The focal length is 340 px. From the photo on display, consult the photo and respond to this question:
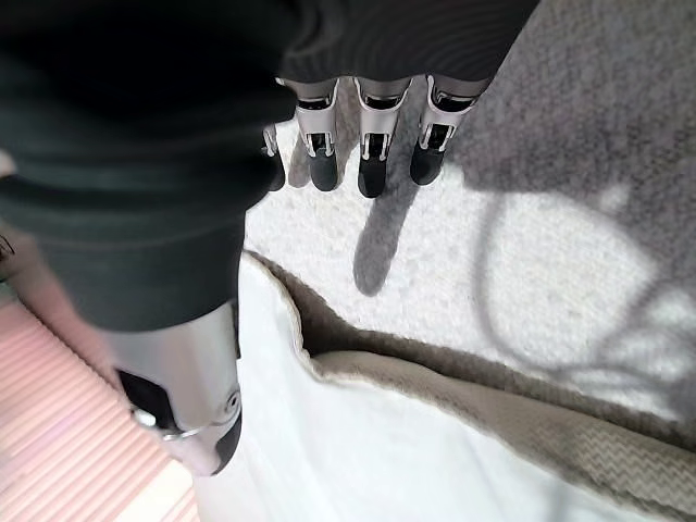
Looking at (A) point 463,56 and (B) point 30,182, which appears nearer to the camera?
(B) point 30,182

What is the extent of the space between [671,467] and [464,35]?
15.7cm

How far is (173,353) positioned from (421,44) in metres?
0.075

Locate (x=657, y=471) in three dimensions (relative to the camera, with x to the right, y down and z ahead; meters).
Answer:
(0.117, 0.070, 0.121)

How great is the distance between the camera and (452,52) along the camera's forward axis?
68 mm

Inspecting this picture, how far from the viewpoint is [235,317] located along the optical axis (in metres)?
0.073

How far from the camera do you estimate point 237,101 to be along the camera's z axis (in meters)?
0.049

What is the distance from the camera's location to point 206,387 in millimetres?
75

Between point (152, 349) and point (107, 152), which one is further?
point (152, 349)

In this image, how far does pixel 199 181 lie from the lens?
0.050 meters

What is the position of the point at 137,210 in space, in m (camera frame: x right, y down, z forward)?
(-0.027, -0.009, 0.047)

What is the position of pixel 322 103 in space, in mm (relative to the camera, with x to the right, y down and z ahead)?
(-3, -66, 131)

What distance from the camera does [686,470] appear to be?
0.116 metres

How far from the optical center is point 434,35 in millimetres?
62

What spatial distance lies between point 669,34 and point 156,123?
0.411ft

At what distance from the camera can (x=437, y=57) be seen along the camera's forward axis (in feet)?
0.224

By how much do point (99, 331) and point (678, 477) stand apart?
182 mm

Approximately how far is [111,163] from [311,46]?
38 millimetres

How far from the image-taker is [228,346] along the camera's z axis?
2.92 inches
